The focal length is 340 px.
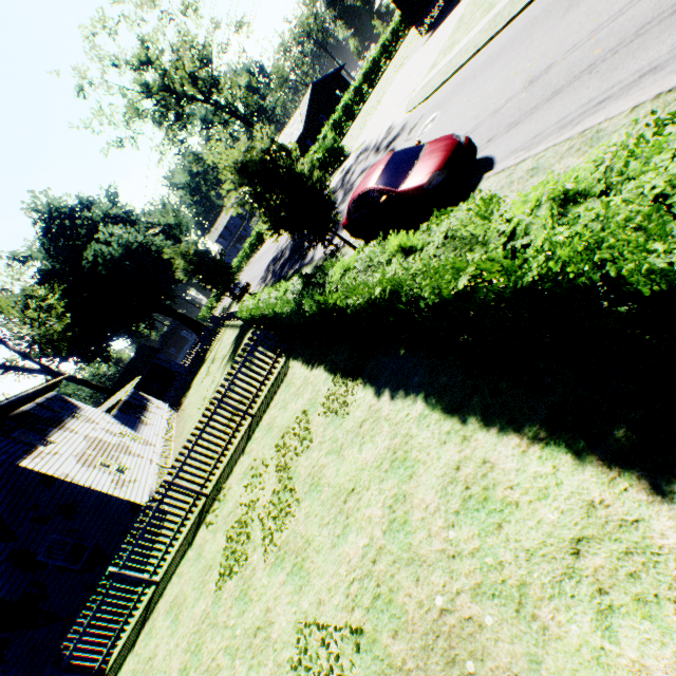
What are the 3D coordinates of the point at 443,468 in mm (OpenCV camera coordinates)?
(1415, 1756, 4551)

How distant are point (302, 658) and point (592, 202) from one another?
6.41 meters

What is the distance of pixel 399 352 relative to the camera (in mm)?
6863

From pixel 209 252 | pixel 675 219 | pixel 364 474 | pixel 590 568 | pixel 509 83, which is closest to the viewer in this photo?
pixel 675 219

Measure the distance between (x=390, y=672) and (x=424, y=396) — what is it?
3.40 metres

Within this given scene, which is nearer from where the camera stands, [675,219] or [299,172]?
[675,219]

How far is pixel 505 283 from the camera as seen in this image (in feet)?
10.7

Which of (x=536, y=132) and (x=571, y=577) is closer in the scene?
(x=571, y=577)

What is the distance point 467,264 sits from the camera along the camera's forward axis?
358cm

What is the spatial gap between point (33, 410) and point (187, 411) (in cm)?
1053

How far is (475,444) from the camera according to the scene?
4.34m

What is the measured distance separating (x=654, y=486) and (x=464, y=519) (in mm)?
1853

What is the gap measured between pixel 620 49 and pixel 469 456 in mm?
7864

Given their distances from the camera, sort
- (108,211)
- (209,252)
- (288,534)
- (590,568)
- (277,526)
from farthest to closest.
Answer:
(108,211), (209,252), (277,526), (288,534), (590,568)

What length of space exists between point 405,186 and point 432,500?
7.28 m

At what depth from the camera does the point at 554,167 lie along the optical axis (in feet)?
19.0

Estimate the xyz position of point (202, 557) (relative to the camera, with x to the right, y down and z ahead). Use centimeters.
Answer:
(-384, 620, 955)

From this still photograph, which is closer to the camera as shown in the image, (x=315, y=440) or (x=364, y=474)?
(x=364, y=474)

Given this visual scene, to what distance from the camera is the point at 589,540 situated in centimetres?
294

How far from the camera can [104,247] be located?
1555 inches

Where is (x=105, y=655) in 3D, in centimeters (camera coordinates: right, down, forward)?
(-754, 1027, 1094)

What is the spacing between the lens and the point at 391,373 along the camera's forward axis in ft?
22.0

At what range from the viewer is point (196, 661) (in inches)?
275
